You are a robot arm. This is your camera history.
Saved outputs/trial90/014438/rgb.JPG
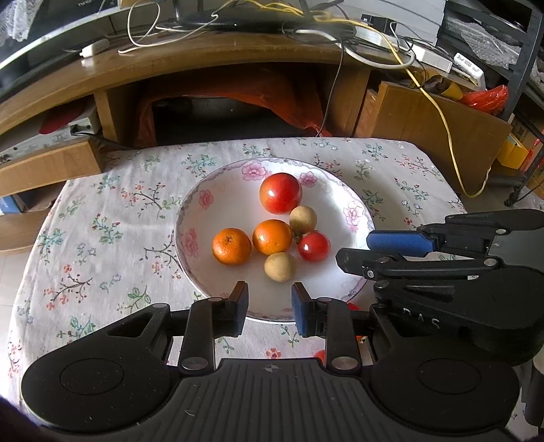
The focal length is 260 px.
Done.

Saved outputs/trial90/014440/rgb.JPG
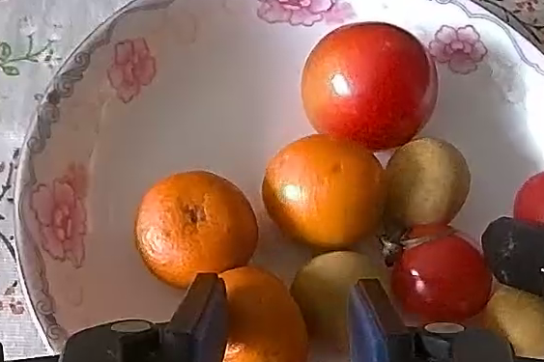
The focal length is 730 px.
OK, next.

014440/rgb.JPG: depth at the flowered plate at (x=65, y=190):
0.20 m.
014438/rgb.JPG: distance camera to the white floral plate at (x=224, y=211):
0.26 m.
